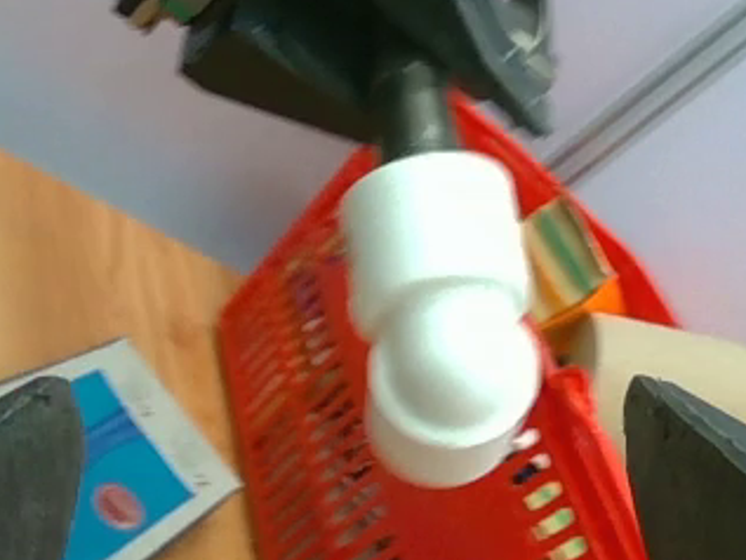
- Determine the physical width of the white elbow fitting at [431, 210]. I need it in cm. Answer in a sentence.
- I'd say 3.5 cm.
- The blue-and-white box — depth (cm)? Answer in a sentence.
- Its depth is about 54.6 cm.
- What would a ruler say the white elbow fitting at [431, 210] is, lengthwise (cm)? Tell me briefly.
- Roughly 6.8 cm at its longest.
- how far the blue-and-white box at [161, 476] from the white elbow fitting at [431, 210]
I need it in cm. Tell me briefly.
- 38.2 cm or so.
